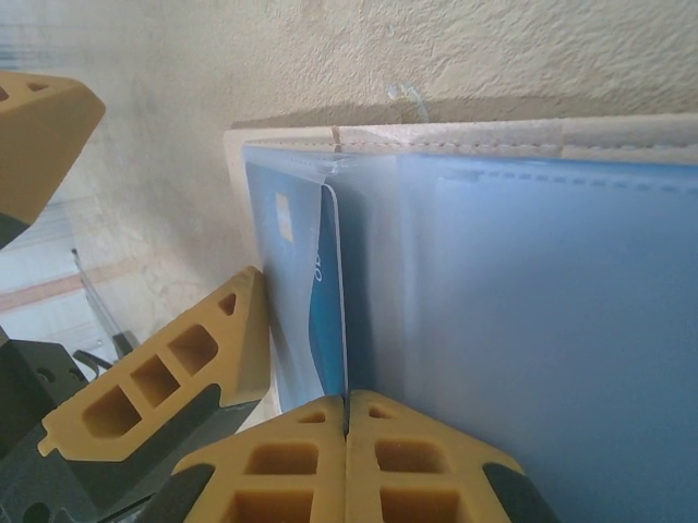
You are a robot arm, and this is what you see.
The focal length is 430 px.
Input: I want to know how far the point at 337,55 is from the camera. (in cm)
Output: Roughly 8.6 cm.
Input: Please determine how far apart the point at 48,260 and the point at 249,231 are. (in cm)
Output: It comes to 59.8 cm.
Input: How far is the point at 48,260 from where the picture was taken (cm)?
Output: I'd say 59.7 cm.
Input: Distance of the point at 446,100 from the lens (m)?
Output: Around 0.070 m.
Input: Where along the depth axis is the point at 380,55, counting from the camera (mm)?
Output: That's 78 mm.
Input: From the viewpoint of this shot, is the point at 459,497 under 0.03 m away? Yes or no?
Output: no
